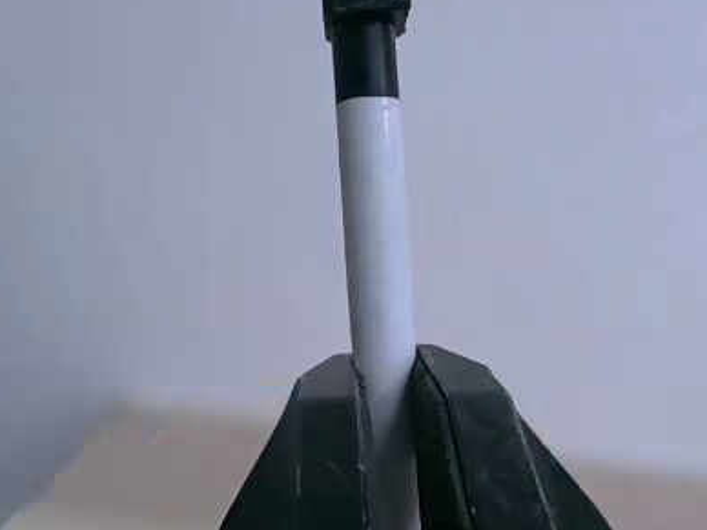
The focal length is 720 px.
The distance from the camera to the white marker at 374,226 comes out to 9.2 centimeters.
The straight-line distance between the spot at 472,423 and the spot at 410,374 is 2.0 centimeters.
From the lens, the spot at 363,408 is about 8.4 centimeters away.
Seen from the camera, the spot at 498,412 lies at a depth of 7.6 centimeters.
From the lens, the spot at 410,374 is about 9.3 centimeters away.
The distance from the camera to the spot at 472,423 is 7.4 centimeters.
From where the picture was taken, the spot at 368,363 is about 9.2 centimeters away.
